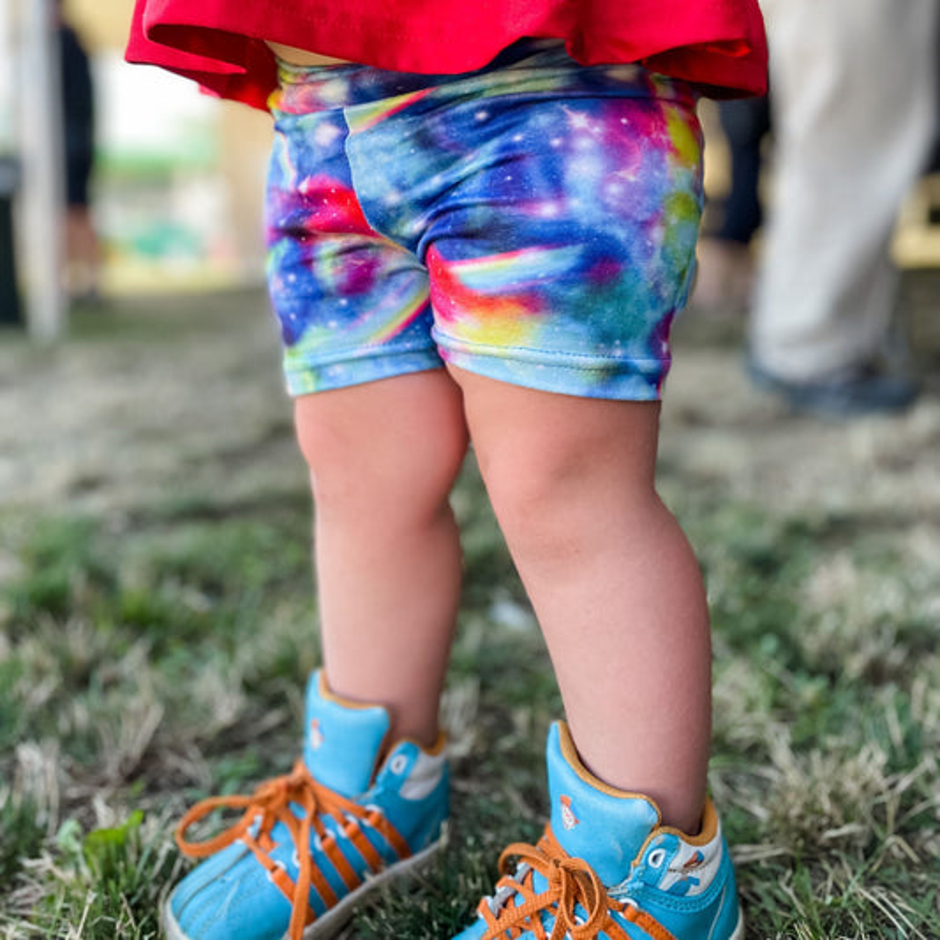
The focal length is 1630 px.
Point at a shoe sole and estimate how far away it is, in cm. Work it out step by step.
Location: (344, 907)
Opposite edges: (168, 939), (443, 843)
Apparent size = √((443 − 168)² + (939 − 843)²) = 291 px
Physical size ≈ 14.7 cm
Depth = focal length × physical size ÷ apparent size = 1630 × 14.7 ÷ 291 = 82.3 cm
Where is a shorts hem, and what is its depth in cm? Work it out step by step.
Location: (565, 373)
Opposite edges: (441, 355), (662, 385)
Apparent size = √((662 − 441)² + (385 − 355)²) = 223 px
Physical size ≈ 9.8 cm
Depth = focal length × physical size ÷ apparent size = 1630 × 9.8 ÷ 223 = 71.6 cm
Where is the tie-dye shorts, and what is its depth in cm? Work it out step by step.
Location: (482, 223)
Opposite edges: (270, 226), (697, 219)
Apparent size = √((697 − 270)² + (226 − 219)²) = 427 px
Physical size ≈ 18.8 cm
Depth = focal length × physical size ÷ apparent size = 1630 × 18.8 ÷ 427 = 71.8 cm
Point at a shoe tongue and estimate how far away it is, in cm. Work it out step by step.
Location: (595, 813)
Opposite edges: (549, 732), (628, 873)
Apparent size = √((628 − 549)² + (873 − 732)²) = 162 px
Physical size ≈ 7.4 cm
Depth = focal length × physical size ÷ apparent size = 1630 × 7.4 ÷ 162 = 74.5 cm
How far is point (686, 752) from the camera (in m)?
0.745
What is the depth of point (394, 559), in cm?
84.0
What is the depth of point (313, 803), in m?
0.845
